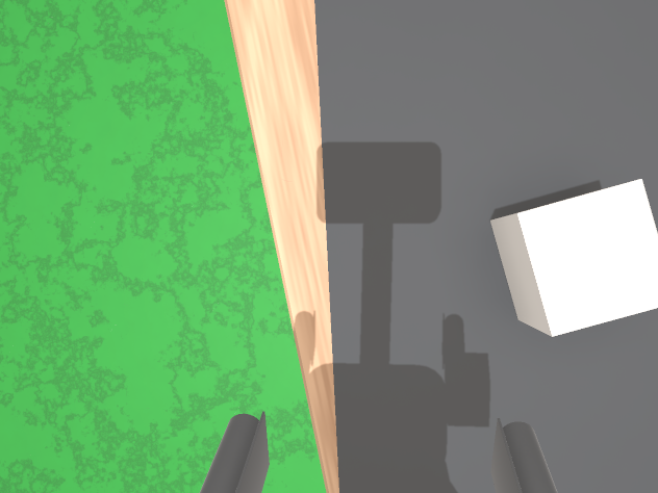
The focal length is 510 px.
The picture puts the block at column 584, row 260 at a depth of 9.3 inches.
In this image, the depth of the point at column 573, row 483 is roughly 11.6 inches.
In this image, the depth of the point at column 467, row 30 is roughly 11.9 inches.
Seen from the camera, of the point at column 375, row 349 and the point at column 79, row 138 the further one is the point at column 79, row 138.
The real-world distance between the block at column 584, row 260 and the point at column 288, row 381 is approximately 43.1 inches.
